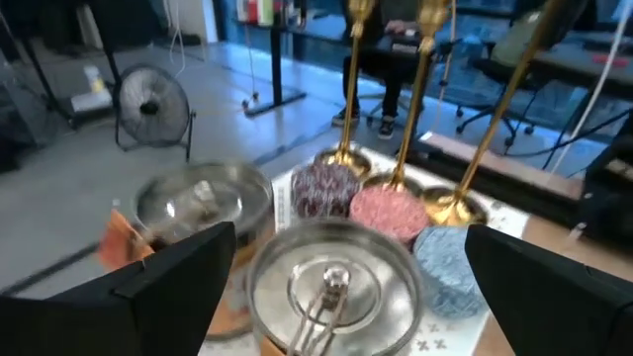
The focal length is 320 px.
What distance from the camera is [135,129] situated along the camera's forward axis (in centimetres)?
221.2

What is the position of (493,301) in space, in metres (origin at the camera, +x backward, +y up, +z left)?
(-0.092, -0.035, -0.050)

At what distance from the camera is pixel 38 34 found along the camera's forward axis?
8.746 ft

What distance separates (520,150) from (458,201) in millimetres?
2608

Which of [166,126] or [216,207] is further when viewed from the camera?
[166,126]

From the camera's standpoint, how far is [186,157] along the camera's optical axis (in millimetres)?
2207

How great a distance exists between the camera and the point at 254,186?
19.5 cm

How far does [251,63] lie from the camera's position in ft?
13.15

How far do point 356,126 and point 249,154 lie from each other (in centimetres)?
95.4

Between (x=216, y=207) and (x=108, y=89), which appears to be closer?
(x=216, y=207)

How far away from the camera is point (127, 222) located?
0.15 m

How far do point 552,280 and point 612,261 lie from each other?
1.882 ft

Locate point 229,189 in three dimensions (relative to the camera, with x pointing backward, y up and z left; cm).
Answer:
(-19.2, -0.5, 5.4)

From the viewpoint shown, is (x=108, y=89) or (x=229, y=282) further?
(x=108, y=89)

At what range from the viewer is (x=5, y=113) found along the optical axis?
2111mm

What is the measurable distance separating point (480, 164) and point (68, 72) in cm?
330.6

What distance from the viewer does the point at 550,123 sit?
2815mm

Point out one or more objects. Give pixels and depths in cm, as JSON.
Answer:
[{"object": "silver lidded tin", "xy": [331, 282], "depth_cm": 17.2}]
